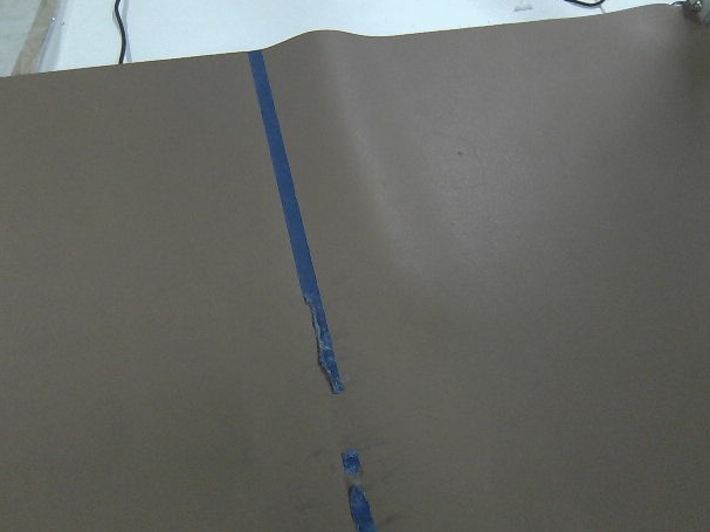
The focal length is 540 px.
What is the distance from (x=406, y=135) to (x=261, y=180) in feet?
0.344

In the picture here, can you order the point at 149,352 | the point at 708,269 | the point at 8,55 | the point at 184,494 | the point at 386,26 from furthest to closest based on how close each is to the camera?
the point at 386,26, the point at 8,55, the point at 708,269, the point at 149,352, the point at 184,494

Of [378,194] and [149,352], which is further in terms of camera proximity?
[378,194]

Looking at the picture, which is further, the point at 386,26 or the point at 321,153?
the point at 386,26

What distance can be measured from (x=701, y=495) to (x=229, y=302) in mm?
273

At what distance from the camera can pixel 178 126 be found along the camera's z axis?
362 millimetres

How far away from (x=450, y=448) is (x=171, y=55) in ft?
1.465

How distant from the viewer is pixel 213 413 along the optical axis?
0.921 feet

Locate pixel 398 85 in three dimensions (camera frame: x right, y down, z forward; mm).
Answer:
(31, -130, 394)

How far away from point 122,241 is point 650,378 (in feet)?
1.036

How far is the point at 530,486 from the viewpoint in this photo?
277 mm

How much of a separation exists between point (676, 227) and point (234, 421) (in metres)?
0.304

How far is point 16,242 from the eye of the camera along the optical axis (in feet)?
1.033

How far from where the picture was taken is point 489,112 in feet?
1.280

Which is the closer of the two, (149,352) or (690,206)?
(149,352)

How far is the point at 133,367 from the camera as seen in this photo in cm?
28.8

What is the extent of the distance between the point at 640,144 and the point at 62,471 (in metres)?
0.413

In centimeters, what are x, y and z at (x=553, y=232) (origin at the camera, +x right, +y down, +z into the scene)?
(12.7, -2.2, 34.8)

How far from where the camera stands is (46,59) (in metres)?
0.505

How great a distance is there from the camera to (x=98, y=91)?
36.9 centimetres

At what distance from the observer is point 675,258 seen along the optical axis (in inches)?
13.65

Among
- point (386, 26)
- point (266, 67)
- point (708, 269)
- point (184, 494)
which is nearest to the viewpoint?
point (184, 494)

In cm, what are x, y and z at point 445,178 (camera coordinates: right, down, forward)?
(6.0, -5.8, 36.1)
